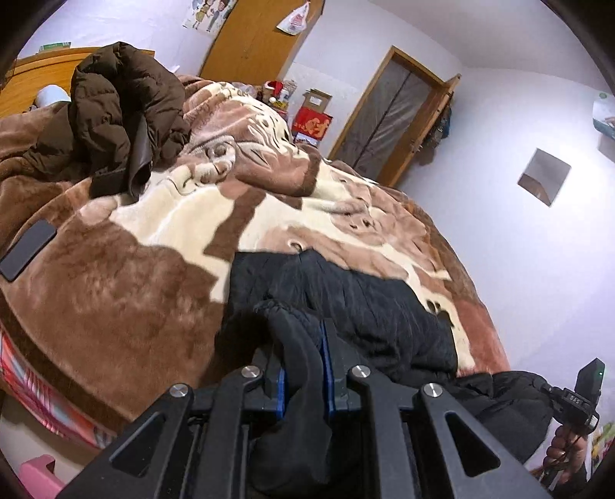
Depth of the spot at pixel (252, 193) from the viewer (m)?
0.66 m.
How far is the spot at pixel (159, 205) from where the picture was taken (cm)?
44 cm, roughly.
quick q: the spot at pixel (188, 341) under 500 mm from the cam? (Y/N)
Y
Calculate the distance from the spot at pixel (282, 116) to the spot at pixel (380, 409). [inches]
Looks like 109 in.
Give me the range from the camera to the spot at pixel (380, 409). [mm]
I'd say 59 mm.
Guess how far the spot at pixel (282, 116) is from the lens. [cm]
The camera is 225 cm from the spot at pixel (282, 116).
